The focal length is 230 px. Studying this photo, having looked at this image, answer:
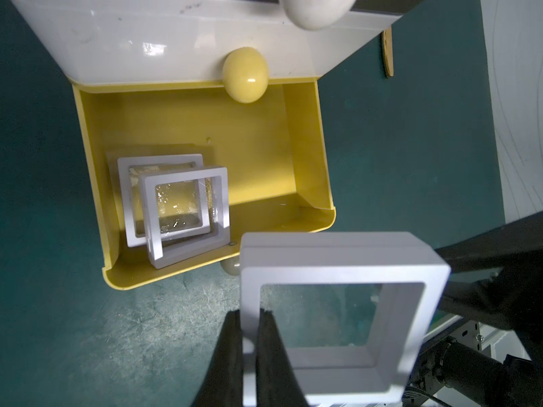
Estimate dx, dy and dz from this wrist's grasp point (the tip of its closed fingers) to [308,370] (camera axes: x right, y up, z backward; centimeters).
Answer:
(2.5, -2.3, -1.2)

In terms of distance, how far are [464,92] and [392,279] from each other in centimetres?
49.7

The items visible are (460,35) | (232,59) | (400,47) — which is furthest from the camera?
(460,35)

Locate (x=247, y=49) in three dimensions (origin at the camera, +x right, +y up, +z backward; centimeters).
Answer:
(-1.4, 8.4, -12.9)

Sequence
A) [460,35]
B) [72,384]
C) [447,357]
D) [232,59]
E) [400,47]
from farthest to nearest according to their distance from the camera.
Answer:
1. [460,35]
2. [447,357]
3. [400,47]
4. [72,384]
5. [232,59]

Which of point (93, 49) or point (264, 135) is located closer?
point (93, 49)

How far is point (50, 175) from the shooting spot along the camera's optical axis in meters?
0.17

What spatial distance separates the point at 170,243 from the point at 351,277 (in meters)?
0.16

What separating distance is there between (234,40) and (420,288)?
13.7cm

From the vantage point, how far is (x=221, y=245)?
0.20m

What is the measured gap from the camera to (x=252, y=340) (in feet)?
0.28

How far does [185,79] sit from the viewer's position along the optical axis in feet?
0.48

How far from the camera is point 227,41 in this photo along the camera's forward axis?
12.0cm

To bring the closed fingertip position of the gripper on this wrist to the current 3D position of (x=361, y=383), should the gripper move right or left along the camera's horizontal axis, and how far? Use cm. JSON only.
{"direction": "right", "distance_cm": 4.8}

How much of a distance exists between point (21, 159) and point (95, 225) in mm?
71

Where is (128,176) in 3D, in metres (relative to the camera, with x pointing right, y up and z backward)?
(-0.120, 0.021, -0.180)

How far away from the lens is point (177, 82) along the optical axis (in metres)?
0.14

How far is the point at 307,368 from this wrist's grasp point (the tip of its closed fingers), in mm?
35

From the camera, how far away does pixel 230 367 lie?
6.6 centimetres

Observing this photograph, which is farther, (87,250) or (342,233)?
(87,250)

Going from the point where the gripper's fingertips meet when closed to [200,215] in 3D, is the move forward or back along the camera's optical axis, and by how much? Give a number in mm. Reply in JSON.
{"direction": "forward", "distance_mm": 108}

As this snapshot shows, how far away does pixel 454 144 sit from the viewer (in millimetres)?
413

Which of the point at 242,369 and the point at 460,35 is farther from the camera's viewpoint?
the point at 460,35

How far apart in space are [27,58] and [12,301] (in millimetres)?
179

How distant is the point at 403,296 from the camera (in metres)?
0.10

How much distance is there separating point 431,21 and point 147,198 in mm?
494

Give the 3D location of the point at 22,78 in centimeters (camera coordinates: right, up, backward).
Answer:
(-19.7, 9.2, -16.0)
